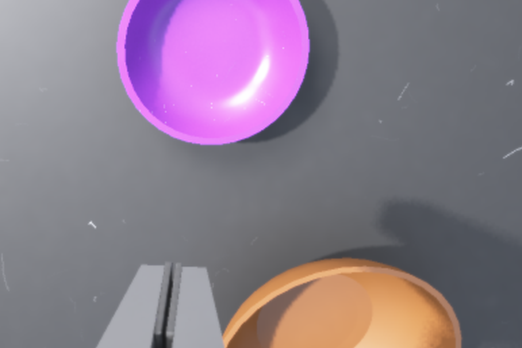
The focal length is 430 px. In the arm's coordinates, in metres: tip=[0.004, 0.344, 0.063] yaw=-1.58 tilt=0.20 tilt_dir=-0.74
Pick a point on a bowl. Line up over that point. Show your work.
Bowl: pixel (212, 46)
Where the gripper would land: (169, 136)
Offset right in the image ≈ 0.020 m
Offset up in the image ≈ 0.043 m
Image right, in the arm's axes = (cos(yaw), sin(yaw)) = (cos(-1.58), sin(-1.58)) = (-0.009, -1.000)
Image up, in the arm's axes = (-sin(yaw), cos(yaw)) = (1.000, -0.009)
Move = offset right · image right + offset up · image up = 0.020 · (-0.009, -1.000) + 0.043 · (1.000, -0.009) = (0.043, -0.020) m
New position = tip + move = (0.004, 0.344) + (0.043, -0.020) = (0.047, 0.324) m
Length of the move = √(0.043² + (-0.020)²) = 0.047 m
Lined up already (within 0.02 m)? 0.047 ≥ 0.02, so no
